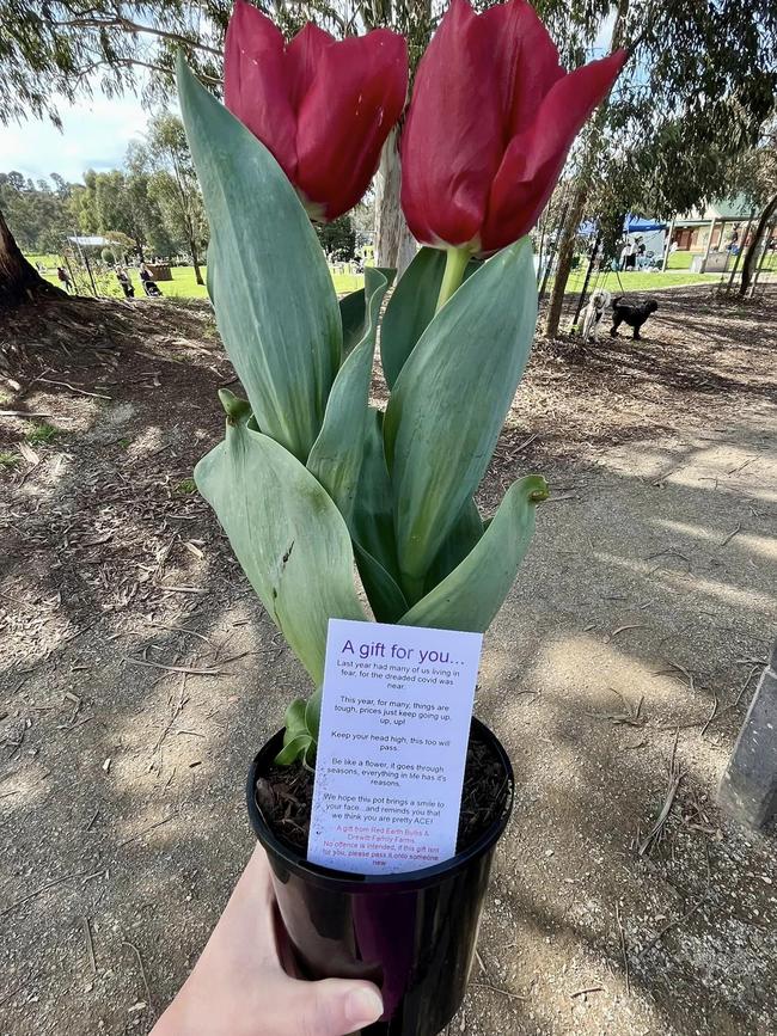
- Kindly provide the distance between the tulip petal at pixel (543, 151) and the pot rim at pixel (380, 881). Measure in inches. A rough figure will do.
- 13 in
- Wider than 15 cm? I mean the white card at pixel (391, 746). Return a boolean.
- false
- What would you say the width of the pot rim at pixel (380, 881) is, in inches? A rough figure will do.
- 5 in
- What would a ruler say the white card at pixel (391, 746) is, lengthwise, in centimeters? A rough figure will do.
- 12 cm
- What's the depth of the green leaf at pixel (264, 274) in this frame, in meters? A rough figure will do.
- 0.30 m
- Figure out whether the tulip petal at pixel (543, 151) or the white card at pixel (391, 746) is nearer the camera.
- the tulip petal
